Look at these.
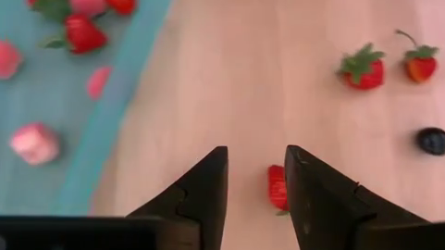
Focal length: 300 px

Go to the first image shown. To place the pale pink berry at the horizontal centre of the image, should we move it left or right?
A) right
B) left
A)
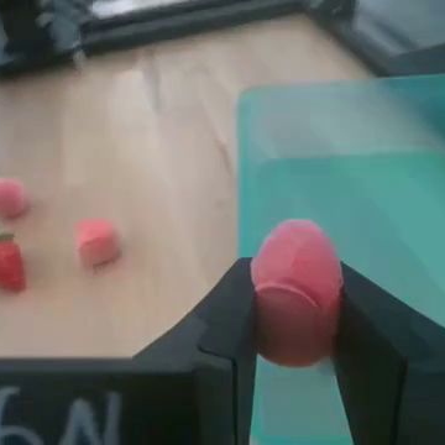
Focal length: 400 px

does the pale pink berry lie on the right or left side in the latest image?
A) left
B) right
B)
